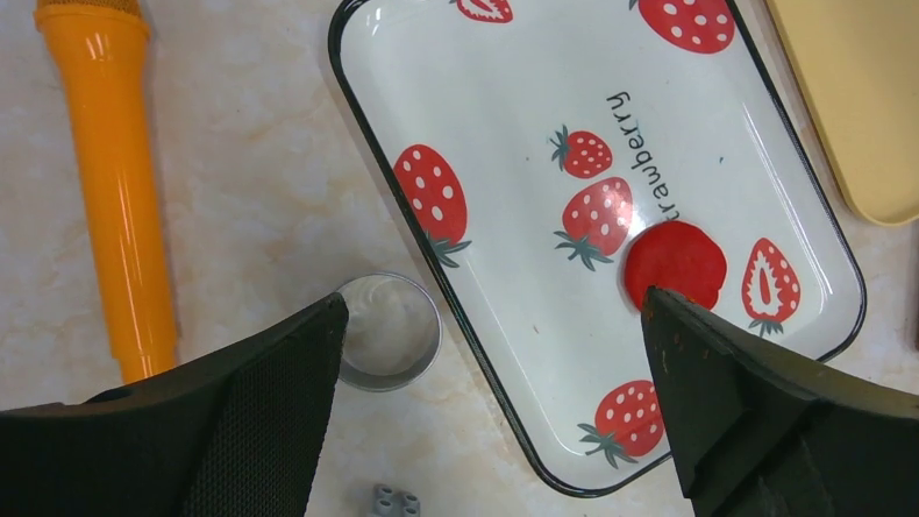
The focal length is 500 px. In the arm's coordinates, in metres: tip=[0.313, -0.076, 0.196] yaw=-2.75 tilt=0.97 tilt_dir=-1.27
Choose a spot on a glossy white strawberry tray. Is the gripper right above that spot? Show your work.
Glossy white strawberry tray: at (524, 64)
Where the gripper would land: (466, 292)
Error right in the picture ≈ 0.036 m
Error up in the picture ≈ 0.151 m
Picture right, in the arm's axes = (cos(yaw), sin(yaw)) = (cos(-2.75), sin(-2.75)) = (-0.924, -0.382)
Picture up, in the arm's axes = (-sin(yaw), cos(yaw)) = (0.382, -0.924)
Move = error right × picture right + error up × picture up = 0.036 × (-0.924, -0.382) + 0.151 × (0.382, -0.924) = (0.024, -0.153) m
New position = tip + move = (0.313, -0.076) + (0.024, -0.153) = (0.337, -0.229) m
Length of the move = √(0.024² + (-0.153)²) = 0.155 m
Lined up (within 0.02 m)? 0.155 ≥ 0.02, so no
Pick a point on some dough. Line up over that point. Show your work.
Dough: at (676, 264)
Where the gripper would land: (466, 292)
Error right in the picture ≈ 0.139 m
Error up in the picture ≈ 0.018 m
Picture right, in the arm's axes = (cos(yaw), sin(yaw)) = (cos(-2.75), sin(-2.75)) = (-0.924, -0.382)
Picture up, in the arm's axes = (-sin(yaw), cos(yaw)) = (0.382, -0.924)
Move = error right × picture right + error up × picture up = 0.139 × (-0.924, -0.382) + 0.018 × (0.382, -0.924) = (-0.122, -0.070) m
New position = tip + move = (0.313, -0.076) + (-0.122, -0.070) = (0.191, -0.146) m
Length of the move = √((-0.122)² + (-0.070)²) = 0.141 m
Already lined up (within 0.02 m)? 0.141 ≥ 0.02, so no
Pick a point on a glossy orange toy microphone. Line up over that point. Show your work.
Glossy orange toy microphone: at (109, 179)
Where the gripper would land: (466, 292)
Error right in the picture ≈ -0.195 m
Error up in the picture ≈ 0.060 m
Picture right, in the arm's axes = (cos(yaw), sin(yaw)) = (cos(-2.75), sin(-2.75)) = (-0.924, -0.382)
Picture up, in the arm's axes = (-sin(yaw), cos(yaw)) = (0.382, -0.924)
Move = error right × picture right + error up × picture up = -0.195 × (-0.924, -0.382) + 0.060 × (0.382, -0.924) = (0.203, 0.019) m
New position = tip + move = (0.313, -0.076) + (0.203, 0.019) = (0.516, -0.057) m
Length of the move = √(0.203² + 0.019²) = 0.204 m
Already lined up (within 0.02 m)? 0.204 ≥ 0.02, so no
